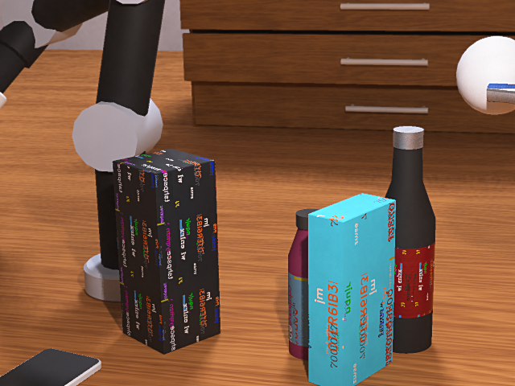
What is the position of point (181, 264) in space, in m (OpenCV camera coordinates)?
(-0.079, 0.075, 1.011)

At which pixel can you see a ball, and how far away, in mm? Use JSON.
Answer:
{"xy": [485, 71], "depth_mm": 809}

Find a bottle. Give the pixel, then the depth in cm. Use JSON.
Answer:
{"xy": [412, 244], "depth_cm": 97.9}

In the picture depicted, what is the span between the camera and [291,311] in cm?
99.8

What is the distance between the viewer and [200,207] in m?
1.01

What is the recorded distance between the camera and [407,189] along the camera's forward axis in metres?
0.98

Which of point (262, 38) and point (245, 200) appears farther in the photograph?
point (262, 38)

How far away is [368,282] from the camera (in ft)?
3.06

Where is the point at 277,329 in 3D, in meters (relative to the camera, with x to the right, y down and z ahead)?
(0.022, 0.151, 1.077)

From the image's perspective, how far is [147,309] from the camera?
3.362 feet

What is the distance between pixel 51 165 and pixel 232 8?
472 millimetres

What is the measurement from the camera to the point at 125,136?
1.10m

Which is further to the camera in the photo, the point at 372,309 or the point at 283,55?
the point at 283,55

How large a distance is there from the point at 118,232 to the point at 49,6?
0.36m

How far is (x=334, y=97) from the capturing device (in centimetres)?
201.4

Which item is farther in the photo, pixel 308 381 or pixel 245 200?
pixel 245 200

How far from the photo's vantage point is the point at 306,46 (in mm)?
1926

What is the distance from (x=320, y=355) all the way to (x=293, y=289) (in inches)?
3.24

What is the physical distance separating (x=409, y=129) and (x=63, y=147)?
1106 mm
